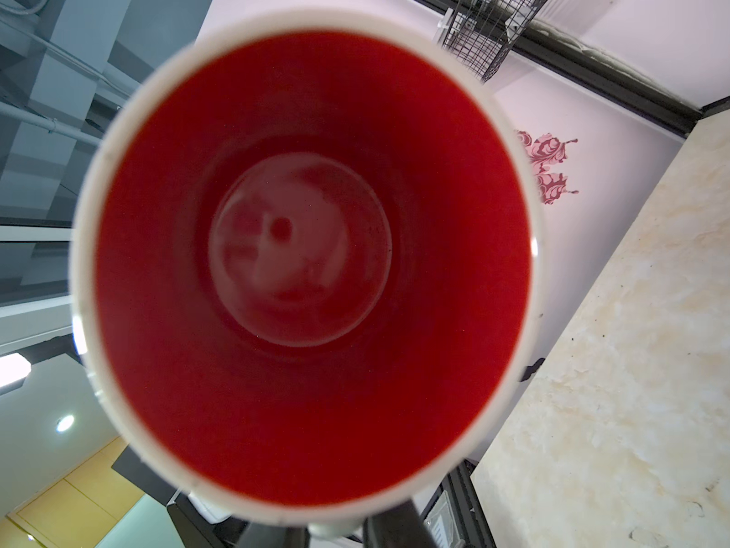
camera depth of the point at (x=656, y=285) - 469 mm
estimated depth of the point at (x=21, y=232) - 1420 mm
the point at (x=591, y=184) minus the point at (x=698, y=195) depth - 139 mm
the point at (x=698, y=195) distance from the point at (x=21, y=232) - 2446 mm
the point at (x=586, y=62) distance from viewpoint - 588 mm
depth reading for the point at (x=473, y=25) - 559 mm
